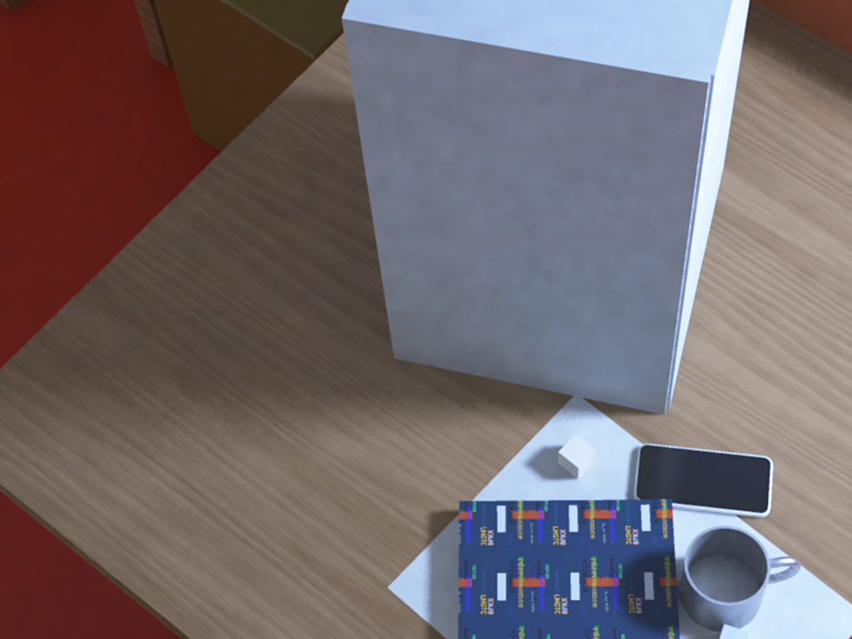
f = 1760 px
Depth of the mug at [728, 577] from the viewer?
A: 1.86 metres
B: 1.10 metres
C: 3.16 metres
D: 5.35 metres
A: 1.86 metres
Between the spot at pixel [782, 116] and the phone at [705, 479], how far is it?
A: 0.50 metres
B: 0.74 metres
A: 0.50 metres
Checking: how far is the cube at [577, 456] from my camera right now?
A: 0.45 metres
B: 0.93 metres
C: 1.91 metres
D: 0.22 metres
C: 1.91 metres
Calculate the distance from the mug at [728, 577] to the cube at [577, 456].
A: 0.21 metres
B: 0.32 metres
A: 0.21 metres
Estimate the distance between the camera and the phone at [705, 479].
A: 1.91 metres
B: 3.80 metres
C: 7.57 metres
A: 1.91 metres
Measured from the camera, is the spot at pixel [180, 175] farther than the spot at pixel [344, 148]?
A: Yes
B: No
A: Yes
